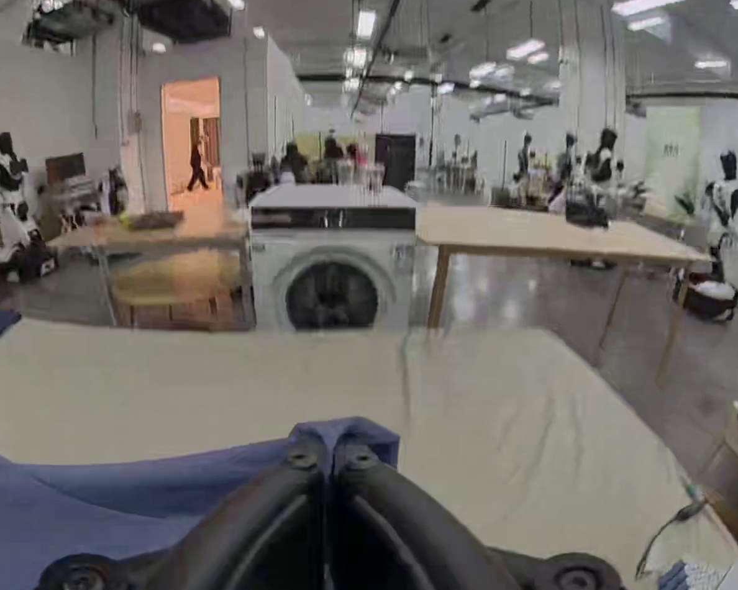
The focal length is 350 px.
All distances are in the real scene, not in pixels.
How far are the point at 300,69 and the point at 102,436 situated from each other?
27.359 feet

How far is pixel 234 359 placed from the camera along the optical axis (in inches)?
30.41

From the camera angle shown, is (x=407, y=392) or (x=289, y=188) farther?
(x=289, y=188)

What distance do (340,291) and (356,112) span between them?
23.279 ft

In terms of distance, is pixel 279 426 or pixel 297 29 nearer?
pixel 279 426

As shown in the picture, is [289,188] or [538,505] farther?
[289,188]

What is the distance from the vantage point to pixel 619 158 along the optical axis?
3.07 metres

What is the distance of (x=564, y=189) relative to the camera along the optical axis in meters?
4.54

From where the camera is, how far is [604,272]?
11.463 ft

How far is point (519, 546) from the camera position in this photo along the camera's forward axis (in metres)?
0.38

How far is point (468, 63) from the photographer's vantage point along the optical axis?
6996 millimetres

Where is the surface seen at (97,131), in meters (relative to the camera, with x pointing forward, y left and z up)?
(4.244, 4.422, 2.735)

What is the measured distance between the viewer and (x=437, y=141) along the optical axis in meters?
7.36

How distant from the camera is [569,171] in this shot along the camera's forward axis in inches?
174.22

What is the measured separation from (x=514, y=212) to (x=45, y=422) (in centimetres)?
214.7

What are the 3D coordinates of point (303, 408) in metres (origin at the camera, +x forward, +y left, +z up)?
(0.633, 0.120, -0.215)

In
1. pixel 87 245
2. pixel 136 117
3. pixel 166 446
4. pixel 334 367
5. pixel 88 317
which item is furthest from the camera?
pixel 136 117

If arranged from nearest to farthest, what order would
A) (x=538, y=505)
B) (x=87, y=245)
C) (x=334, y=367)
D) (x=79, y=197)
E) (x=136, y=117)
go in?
(x=538, y=505) → (x=334, y=367) → (x=87, y=245) → (x=79, y=197) → (x=136, y=117)

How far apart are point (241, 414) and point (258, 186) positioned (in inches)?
86.30

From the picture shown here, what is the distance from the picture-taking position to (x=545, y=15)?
532.1 cm

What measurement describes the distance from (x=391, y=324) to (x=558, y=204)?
451.6cm

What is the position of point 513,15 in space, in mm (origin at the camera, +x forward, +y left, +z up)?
(5912, -3466, 6185)

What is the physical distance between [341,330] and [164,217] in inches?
38.17
